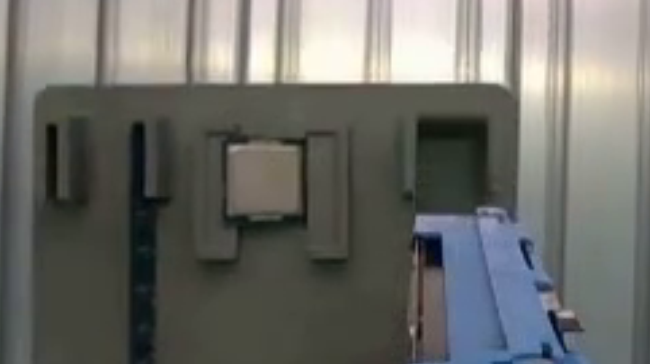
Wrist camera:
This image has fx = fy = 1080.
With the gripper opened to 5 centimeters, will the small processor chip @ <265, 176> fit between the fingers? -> Yes.
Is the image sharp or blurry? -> The image is rather blurry, with soft edges and little fine detail.
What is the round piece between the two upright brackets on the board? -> It's square, not round
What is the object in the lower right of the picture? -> A blue plastic part
